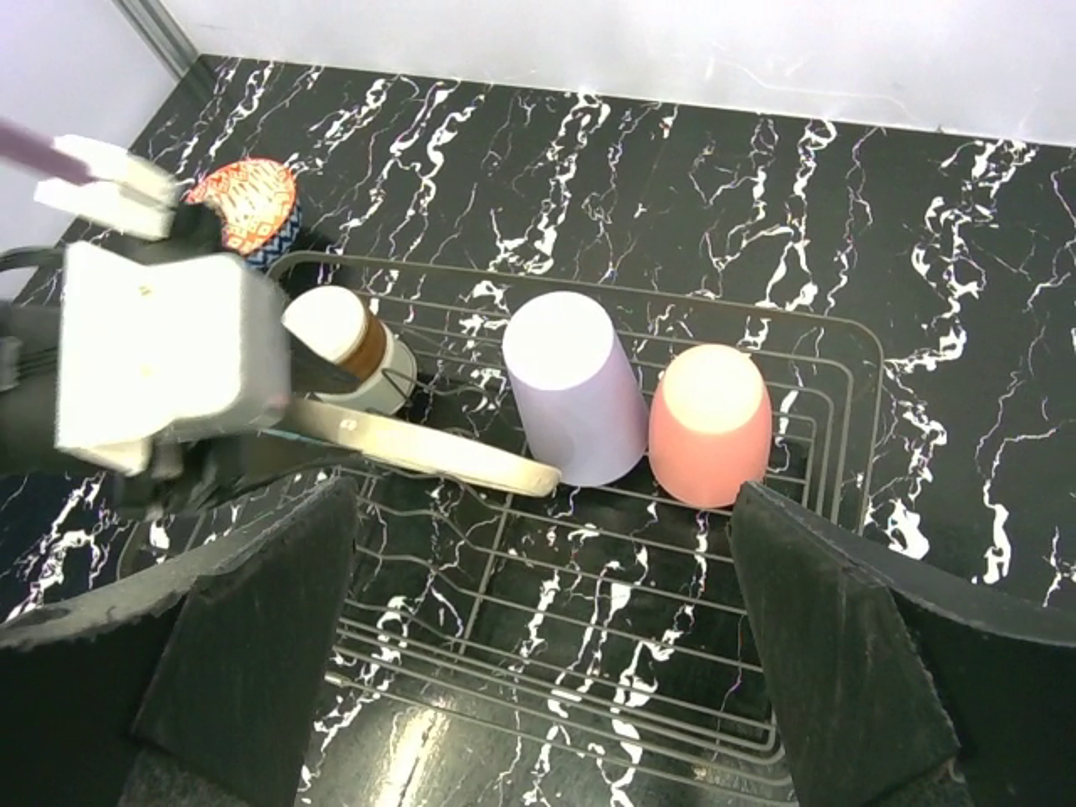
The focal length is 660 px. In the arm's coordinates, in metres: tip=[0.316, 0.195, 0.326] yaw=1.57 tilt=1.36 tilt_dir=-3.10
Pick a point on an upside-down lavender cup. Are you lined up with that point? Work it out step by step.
Upside-down lavender cup: at (572, 406)
Spot straight below the gripper: (637, 663)
Gap right in the image ≈ -0.017 m
Gap up in the image ≈ 0.117 m
Image right, in the arm's axes = (cos(yaw), sin(yaw)) = (cos(1.57), sin(1.57)) = (0.001, 1.000)
Image up, in the arm's axes = (-sin(yaw), cos(yaw)) = (-1.000, 0.001)
Move = gap right · image right + gap up · image up = -0.017 · (0.001, 1.000) + 0.117 · (-1.000, 0.001) = (-0.117, -0.017) m
New position = tip + move = (0.316, 0.195) + (-0.117, -0.017) = (0.199, 0.178) m
Distance to move = √((-0.117)² + (-0.017)²) = 0.118 m
Lined up (within 0.02 m)? 0.118 ≥ 0.02, so no
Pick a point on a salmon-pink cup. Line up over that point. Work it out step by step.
Salmon-pink cup: at (713, 421)
Spot straight below the gripper: (637, 663)
Gap right in the image ≈ 0.056 m
Gap up in the image ≈ 0.101 m
Image right, in the arm's axes = (cos(yaw), sin(yaw)) = (cos(1.57), sin(1.57)) = (0.001, 1.000)
Image up, in the arm's axes = (-sin(yaw), cos(yaw)) = (-1.000, 0.001)
Move = gap right · image right + gap up · image up = 0.056 · (0.001, 1.000) + 0.101 · (-1.000, 0.001) = (-0.101, 0.056) m
New position = tip + move = (0.316, 0.195) + (-0.101, 0.056) = (0.215, 0.251) m
Distance to move = √((-0.101)² + 0.056²) = 0.115 m
Already lined up (within 0.02 m)? 0.115 ≥ 0.02, so no
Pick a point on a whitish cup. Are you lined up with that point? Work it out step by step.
Whitish cup: at (337, 343)
Spot straight below the gripper: (637, 663)
Gap right in the image ≈ -0.174 m
Gap up in the image ≈ 0.189 m
Image right, in the arm's axes = (cos(yaw), sin(yaw)) = (cos(1.57), sin(1.57)) = (0.001, 1.000)
Image up, in the arm's axes = (-sin(yaw), cos(yaw)) = (-1.000, 0.001)
Move = gap right · image right + gap up · image up = -0.174 · (0.001, 1.000) + 0.189 · (-1.000, 0.001) = (-0.189, -0.174) m
New position = tip + move = (0.316, 0.195) + (-0.189, -0.174) = (0.127, 0.021) m
Distance to move = √((-0.189)² + (-0.174)²) = 0.257 m
Lined up (within 0.02 m)? 0.257 ≥ 0.02, so no
